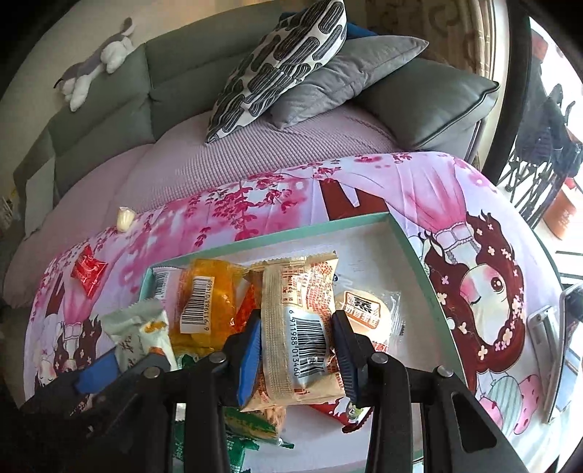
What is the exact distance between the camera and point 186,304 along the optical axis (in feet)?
0.52

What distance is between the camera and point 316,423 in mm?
147

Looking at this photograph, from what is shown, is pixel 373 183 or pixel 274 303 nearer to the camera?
pixel 274 303

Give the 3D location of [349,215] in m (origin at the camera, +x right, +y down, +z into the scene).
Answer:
(0.066, -0.051, 0.267)

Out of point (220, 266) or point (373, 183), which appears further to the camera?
point (373, 183)

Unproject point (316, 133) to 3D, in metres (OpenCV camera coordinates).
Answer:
(0.041, -0.243, 0.392)

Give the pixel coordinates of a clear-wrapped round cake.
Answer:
[368, 316]

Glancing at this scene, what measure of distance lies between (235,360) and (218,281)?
0.372 ft

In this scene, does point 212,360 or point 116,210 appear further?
point 116,210

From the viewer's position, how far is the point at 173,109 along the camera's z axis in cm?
65.1

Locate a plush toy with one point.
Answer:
(95,65)

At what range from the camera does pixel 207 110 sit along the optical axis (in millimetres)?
680

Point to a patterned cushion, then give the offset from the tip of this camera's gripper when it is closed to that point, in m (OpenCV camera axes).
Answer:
[277,65], offset (-0.036, -0.390, 0.171)

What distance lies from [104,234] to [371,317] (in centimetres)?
50.4

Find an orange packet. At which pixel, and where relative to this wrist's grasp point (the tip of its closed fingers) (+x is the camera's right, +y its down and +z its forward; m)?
(208,308), offset (-0.068, 0.003, 0.029)

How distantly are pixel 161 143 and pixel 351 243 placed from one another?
0.70m

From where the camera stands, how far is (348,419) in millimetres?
127

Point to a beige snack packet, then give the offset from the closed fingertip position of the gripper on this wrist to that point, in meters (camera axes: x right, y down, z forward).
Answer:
[298, 328], offset (0.000, -0.002, -0.023)

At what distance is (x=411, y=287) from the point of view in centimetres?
19.5

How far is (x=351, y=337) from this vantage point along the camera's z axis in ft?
0.30

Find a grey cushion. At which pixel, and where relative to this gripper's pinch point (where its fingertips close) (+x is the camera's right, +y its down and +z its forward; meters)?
[346, 73], offset (0.104, -0.418, 0.211)

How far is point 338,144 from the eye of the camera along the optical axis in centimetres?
37.6

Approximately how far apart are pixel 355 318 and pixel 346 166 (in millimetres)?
258
